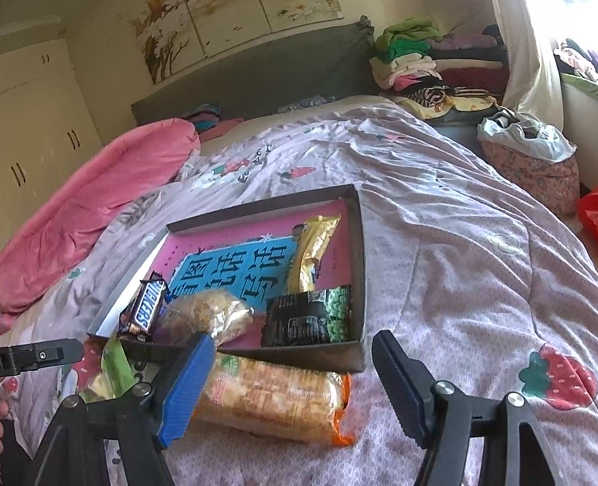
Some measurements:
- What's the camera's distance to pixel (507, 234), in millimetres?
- 205 mm.
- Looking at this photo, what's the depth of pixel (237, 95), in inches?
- 74.8 in.
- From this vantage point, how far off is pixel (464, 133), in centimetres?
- 117.9 cm.
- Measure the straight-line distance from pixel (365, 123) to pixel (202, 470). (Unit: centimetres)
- 82.6 cm.
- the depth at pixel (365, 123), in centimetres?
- 71.8 cm.
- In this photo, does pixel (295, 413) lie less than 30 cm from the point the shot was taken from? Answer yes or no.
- Yes.
